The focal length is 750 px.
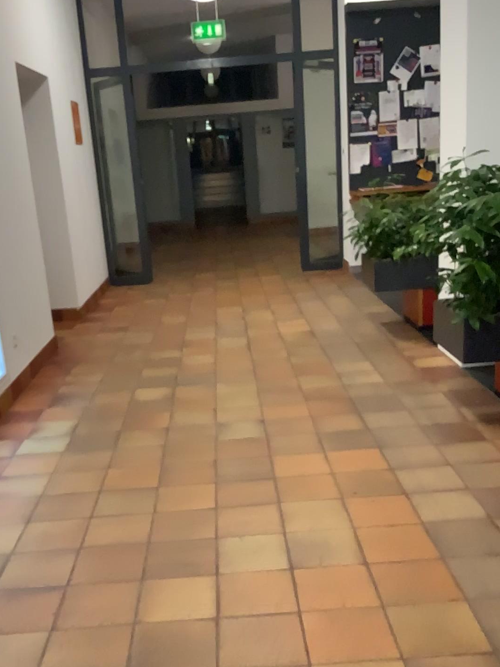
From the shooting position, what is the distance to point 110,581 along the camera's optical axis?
245 centimetres

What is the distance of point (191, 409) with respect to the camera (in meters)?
4.11

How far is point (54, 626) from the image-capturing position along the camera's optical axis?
7.26ft

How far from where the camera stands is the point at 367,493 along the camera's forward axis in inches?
117

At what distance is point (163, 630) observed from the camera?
7.14ft

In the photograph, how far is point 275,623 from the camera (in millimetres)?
2182

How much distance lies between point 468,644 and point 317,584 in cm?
51

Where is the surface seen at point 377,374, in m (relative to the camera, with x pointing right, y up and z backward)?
(0.76, -0.24, -4.50)

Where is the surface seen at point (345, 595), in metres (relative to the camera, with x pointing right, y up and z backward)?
(0.30, -0.81, -2.30)

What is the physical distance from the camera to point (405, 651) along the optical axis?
2.02 m

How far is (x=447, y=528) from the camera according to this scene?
2658 millimetres

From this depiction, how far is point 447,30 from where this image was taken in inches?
167

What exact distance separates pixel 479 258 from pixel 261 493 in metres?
1.51

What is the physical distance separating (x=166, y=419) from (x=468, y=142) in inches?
90.0

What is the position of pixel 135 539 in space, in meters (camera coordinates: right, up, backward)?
(-0.42, -0.76, -2.72)
